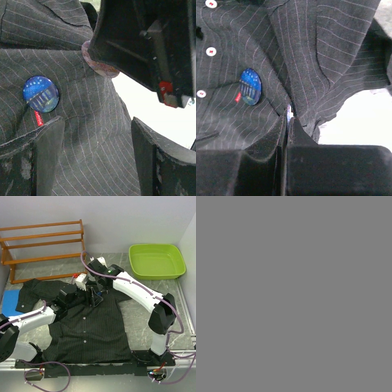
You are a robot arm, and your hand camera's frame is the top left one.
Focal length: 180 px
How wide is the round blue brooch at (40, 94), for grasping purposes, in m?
0.043 meters
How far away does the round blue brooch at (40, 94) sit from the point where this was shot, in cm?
19.5 centimeters
